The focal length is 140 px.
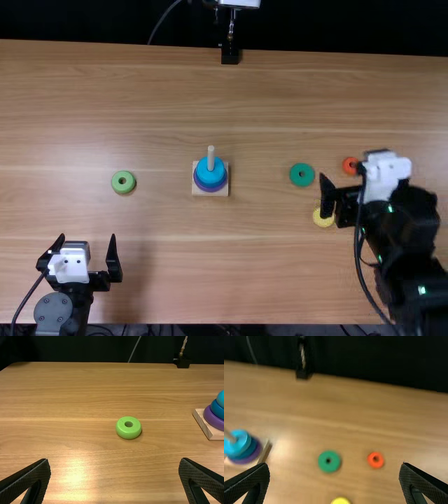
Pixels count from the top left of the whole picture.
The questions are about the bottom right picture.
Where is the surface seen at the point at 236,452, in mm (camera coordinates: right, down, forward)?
(-217, 72, 299)

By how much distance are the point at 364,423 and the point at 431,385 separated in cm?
44.3

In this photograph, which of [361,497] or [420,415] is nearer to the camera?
[361,497]

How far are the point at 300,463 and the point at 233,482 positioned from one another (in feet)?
1.03

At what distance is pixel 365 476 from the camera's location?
355mm

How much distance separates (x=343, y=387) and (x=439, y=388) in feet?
1.57

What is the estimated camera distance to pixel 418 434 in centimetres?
43.5

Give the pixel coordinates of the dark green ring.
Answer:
(329,461)

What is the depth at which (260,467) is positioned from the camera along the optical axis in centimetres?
8.6

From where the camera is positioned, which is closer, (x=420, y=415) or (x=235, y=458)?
(x=235, y=458)

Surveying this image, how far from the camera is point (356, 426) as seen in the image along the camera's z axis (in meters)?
0.44

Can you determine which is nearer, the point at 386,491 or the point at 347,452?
the point at 386,491

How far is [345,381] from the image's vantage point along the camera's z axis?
0.56 meters

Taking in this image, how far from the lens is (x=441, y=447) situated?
413 millimetres

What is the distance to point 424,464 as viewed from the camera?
380 millimetres

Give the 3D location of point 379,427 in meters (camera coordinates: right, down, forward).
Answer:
(0.150, 0.022, 0.445)

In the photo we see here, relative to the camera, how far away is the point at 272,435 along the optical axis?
0.41 meters

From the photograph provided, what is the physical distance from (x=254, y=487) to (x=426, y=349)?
2.242 ft
